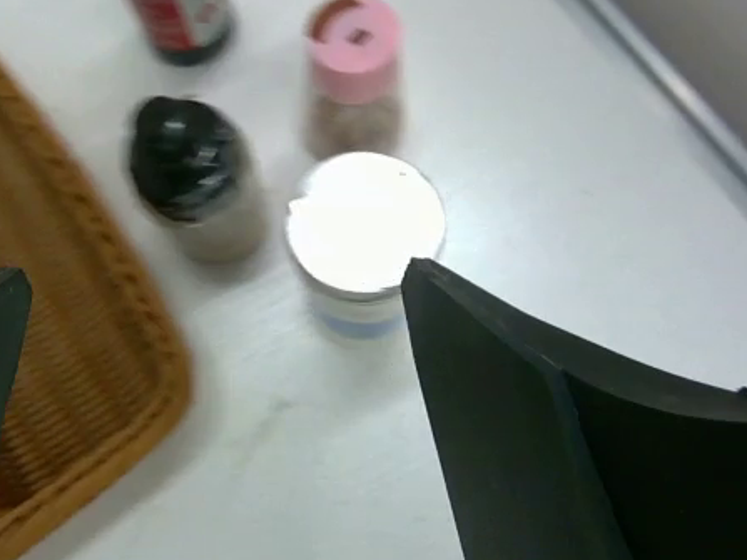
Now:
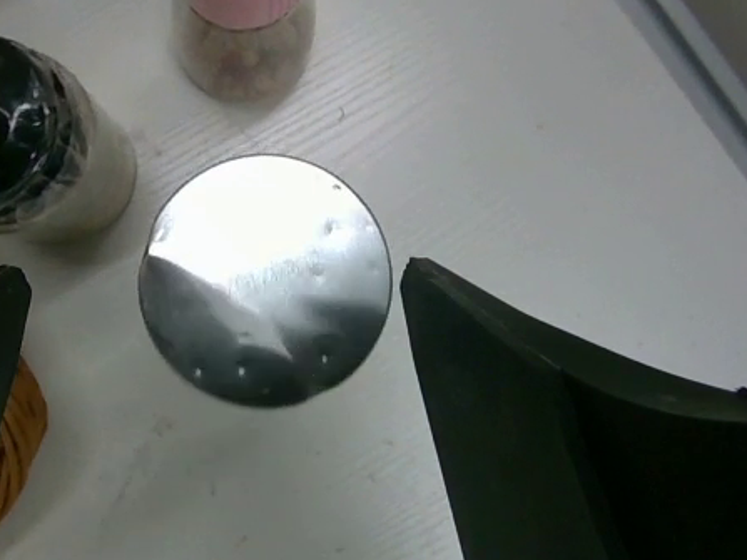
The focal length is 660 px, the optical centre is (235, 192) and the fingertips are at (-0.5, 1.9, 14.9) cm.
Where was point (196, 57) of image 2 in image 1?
[319, 133]
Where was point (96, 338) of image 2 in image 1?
[231, 337]
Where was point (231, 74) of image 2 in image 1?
[343, 146]
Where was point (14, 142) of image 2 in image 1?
[200, 164]
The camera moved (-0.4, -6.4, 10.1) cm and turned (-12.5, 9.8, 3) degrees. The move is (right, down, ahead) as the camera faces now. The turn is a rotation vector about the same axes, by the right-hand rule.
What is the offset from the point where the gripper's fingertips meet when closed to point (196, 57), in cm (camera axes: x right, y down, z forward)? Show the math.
Match in image 1: (319, 133)
Lens distortion: small
Without the rotation = (319, 133) rotated by (12.5, -9.8, -3) degrees = (199, -18)
Shift in y = -18 - 57 = -75 px
Pixels from centre = -18 - 192 = -210 px
Depth = (focal length × move down - pixels from centre × move ahead) / shift = (660 × (-6.4) - (-210) × 10.1) / (-75) = (-4224 - (-2121)) / (-75) = -2103 / (-75) = 28.0 cm
Right of the camera = (x - centre x) × depth / focal length = (196 - 235) × 28.0 / 660 = -1.7 cm
Down from the camera = (y - centre y) × depth / focal length = (57 - 192) × 28.0 / 660 = -5.7 cm
From the fingertips = (right, down, depth) - fingertips = (-1.7, -5.7, 28.0) - (-0.5, 1.9, 14.9) = (-1.2, -7.6, 13.1) cm
If I closed now, would that point be between the fingertips? no
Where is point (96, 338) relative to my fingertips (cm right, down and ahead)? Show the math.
Match in image 1: (231, 337)
Lens distortion: small
Without the rotation = (231, 337) rotated by (12.5, -9.8, -3) degrees = (122, 194)
Shift in y = 194 - 338 = -144 px
Pixels from centre = 194 - 192 = 2 px
Depth = (focal length × move down - pixels from centre × move ahead) / shift = (660 × (-6.4) - 2 × 10.1) / (-144) = (-4224 - 20.2) / (-144) = -4244.2 / (-144) = 29.5 cm
Right of the camera = (x - centre x) × depth / focal length = (96 - 235) × 29.5 / 660 = -6.2 cm
Down from the camera = (y - centre y) × depth / focal length = (338 - 192) × 29.5 / 660 = 6.5 cm
From the fingertips = (right, down, depth) - fingertips = (-6.2, 6.5, 29.5) - (-0.5, 1.9, 14.9) = (-5.7, 4.6, 14.6) cm
If I closed now, would that point be between the fingertips? no
